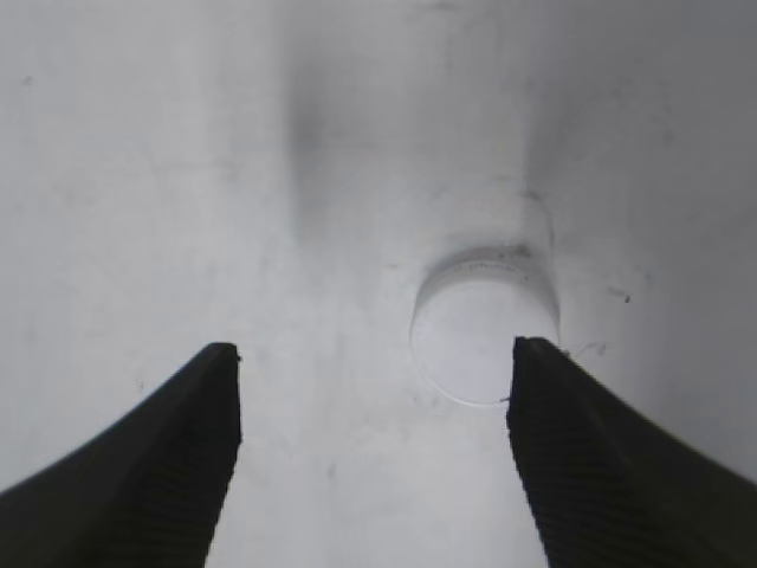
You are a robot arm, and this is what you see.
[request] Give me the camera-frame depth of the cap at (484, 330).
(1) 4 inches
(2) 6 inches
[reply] 2
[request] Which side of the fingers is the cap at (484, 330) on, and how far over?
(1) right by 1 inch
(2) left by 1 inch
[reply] 1
